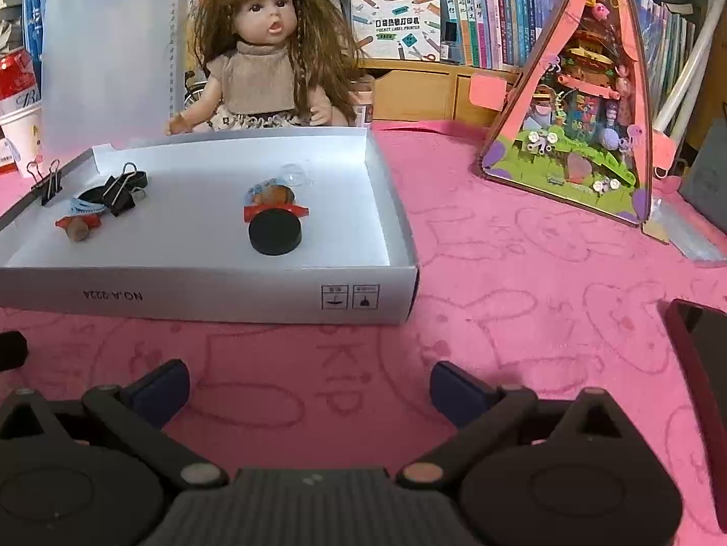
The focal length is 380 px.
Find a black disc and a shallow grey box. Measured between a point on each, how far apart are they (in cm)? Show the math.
Black disc: pixel (273, 228), depth ≈ 24.0 cm
Shallow grey box: pixel (179, 256), depth ≈ 23.6 cm
Offset in the image plane ≈ 6.3 cm
Depth offset = 24.0 - 23.6 = 0.4 cm
Straight-line distance = sqrt(offset in the image plane^2 + depth offset^2) = sqrt(6.3^2 + 0.4^2) = 6.3 cm
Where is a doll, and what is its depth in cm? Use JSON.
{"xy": [276, 50], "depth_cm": 35.7}
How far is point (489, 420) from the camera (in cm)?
7.2
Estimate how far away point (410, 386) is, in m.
0.157
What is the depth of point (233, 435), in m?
0.139
